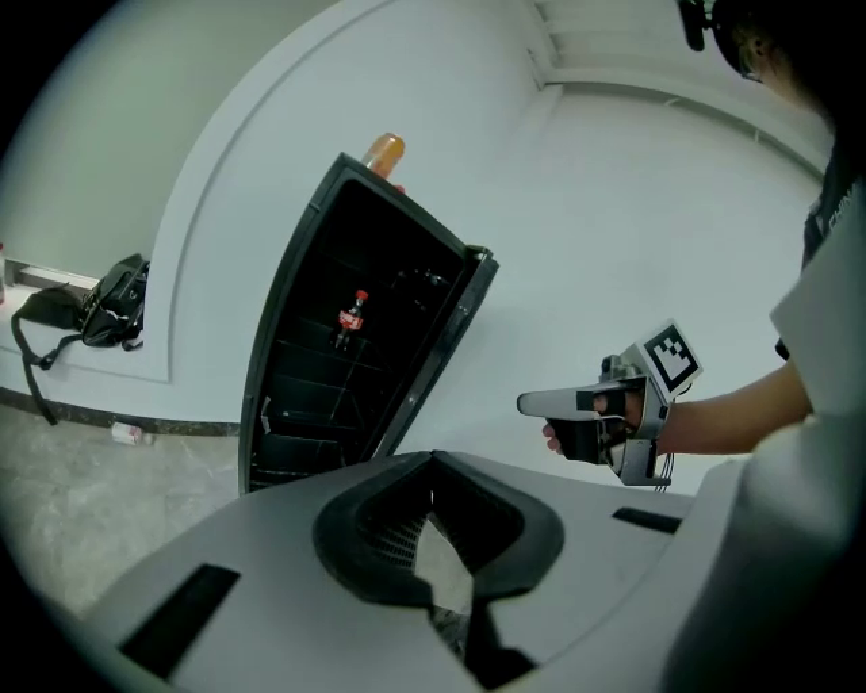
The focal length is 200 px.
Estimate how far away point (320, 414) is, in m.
0.797
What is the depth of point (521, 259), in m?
0.766
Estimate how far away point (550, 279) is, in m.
0.699
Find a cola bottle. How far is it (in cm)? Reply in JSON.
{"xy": [349, 318], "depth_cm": 49.0}
